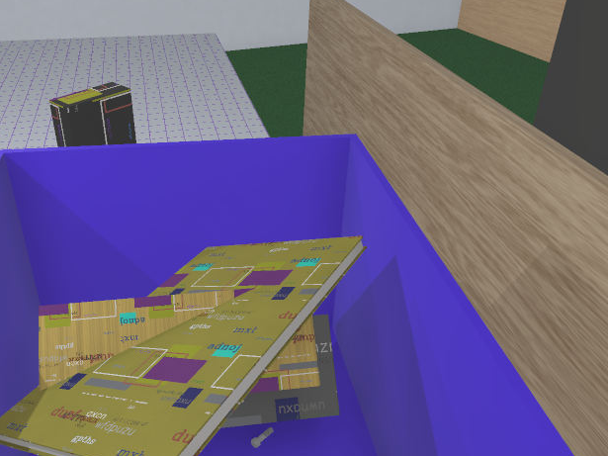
Q1. Say which is nearer to the lens: the spot at [83, 47] or the book seen at [182, 366].
A1. book seen at [182, 366]

Q2. Say which is nearer to the lens: the spot at [104, 251] or the spot at [436, 393].
A2. spot at [436, 393]

Q3. Say which is nearer to the lens: the spot at [432, 348] or the spot at [202, 232].
A3. spot at [432, 348]

Q4. Say which is nearer to the lens: the spot at [437, 203] or the spot at [530, 454].
A4. spot at [530, 454]

Q5. Please determine how far apart the spot at [104, 251] and the spot at [436, 393] are. Measure in m.
A5. 0.32

Q6. Next, the distance between the book seen at [182, 366] and the spot at [437, 203]. Measure in m.
A6. 0.80

